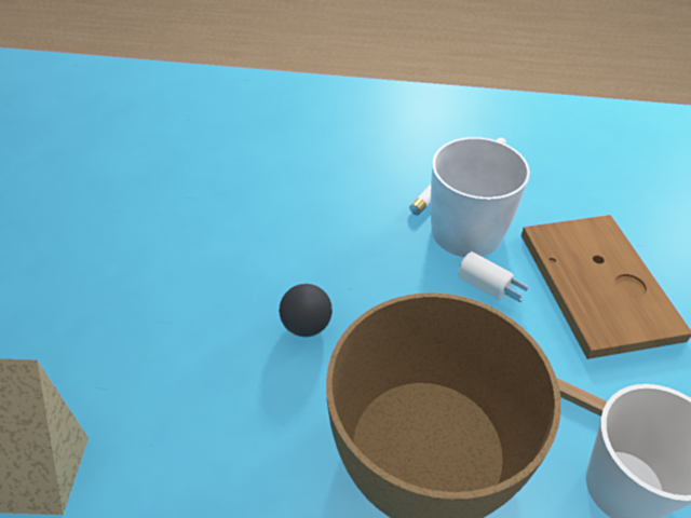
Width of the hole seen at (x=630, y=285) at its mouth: 2.9 cm
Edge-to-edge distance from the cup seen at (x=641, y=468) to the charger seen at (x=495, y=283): 14.2 cm
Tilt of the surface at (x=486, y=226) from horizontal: 85 deg
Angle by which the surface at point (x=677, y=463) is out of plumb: 9 deg
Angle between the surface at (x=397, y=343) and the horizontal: 81 deg
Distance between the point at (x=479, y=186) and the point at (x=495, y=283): 12.8 cm
